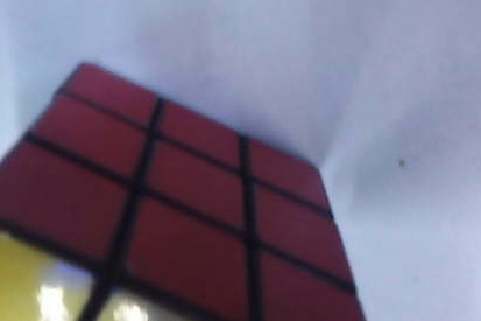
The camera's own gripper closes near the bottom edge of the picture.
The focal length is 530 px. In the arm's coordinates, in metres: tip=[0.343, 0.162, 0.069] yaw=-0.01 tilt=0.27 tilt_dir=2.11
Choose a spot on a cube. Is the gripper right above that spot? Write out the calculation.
Cube: at (142, 246)
Going straight down, the gripper lands at: (155, 209)
Offset right in the image ~ 0.008 m (as if seen from straight overhead; perspective puts the point's pixel left of the landing spot)
Offset up in the image ~ 0.023 m (as if seen from straight overhead; perspective puts the point's pixel below the landing spot)
Image right, in the arm's axes = (cos(yaw), sin(yaw)) = (cos(-0.01), sin(-0.01)) = (1.000, -0.010)
Image up, in the arm's axes = (-sin(yaw), cos(yaw)) = (0.010, 1.000)
Move = offset right * image right + offset up * image up = 0.008 * (1.000, -0.010) + 0.023 * (0.010, 1.000) = (0.008, 0.023) m
Goal = tip + move = (0.343, 0.162) + (0.008, 0.023) = (0.351, 0.185) m
Length of the move = sqrt(0.008**2 + 0.023**2) = 0.024 m
Lined up (within 0.02 m)? 0.024 >= 0.02, so no
